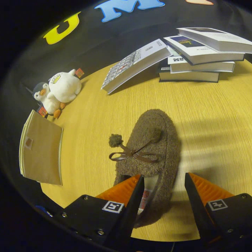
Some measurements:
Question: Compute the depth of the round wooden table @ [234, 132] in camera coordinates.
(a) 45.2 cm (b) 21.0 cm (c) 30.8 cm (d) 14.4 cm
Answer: (d)

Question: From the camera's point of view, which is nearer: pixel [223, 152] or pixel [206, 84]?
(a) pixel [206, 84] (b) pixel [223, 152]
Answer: (b)

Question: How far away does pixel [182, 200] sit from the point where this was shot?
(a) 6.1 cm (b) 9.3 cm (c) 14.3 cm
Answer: (c)

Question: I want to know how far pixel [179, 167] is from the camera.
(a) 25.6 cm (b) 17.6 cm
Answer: (b)

